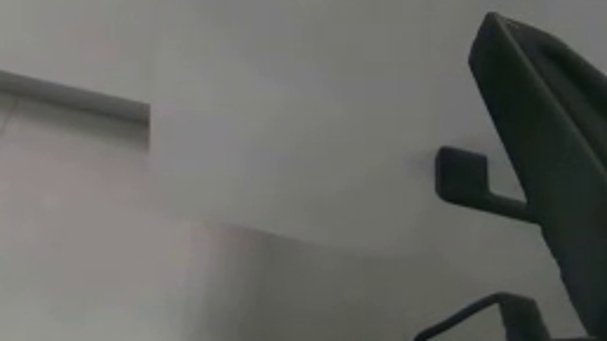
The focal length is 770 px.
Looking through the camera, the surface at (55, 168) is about 78.5 cm away.
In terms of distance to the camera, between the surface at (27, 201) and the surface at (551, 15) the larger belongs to the surface at (27, 201).
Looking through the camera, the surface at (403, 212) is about 40.3 cm away.
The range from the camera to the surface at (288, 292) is 76.0 cm.
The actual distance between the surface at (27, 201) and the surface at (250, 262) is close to 23.1 cm.
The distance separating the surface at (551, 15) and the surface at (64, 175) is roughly 59.1 cm.
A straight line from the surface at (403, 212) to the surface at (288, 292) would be 37.5 cm long.
